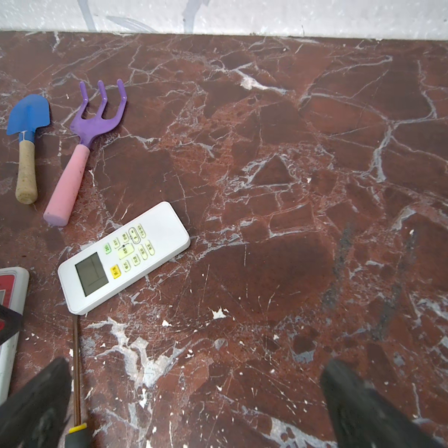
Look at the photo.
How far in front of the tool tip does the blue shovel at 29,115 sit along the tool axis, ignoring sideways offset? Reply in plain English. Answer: Counting only the direction the gripper points, the blue shovel at 29,115 is ahead of the jaw tips by 0.35 m.
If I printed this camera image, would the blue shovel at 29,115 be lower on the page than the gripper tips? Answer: No.
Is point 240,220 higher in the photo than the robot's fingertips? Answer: Yes.
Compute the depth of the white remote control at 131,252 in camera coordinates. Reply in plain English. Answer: The distance between the lens and the white remote control at 131,252 is 0.25 m.
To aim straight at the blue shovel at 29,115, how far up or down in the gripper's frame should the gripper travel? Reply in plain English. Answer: The gripper's vertical error to the blue shovel at 29,115, expressed in its own frame, is 0.06 m up.
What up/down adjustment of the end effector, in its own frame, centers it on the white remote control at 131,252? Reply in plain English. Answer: The up/down offset of the white remote control at 131,252 from the tool axis, in the tool frame, is 0.05 m down.
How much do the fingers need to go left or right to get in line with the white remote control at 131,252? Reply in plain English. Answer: I need to move sideways to line up with the white remote control at 131,252, and the move is 0.06 m left.
